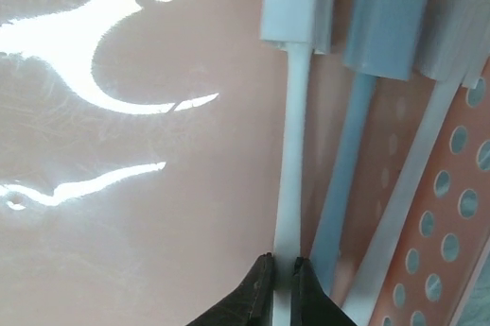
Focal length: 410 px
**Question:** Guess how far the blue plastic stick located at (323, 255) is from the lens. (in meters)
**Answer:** 0.150 m.

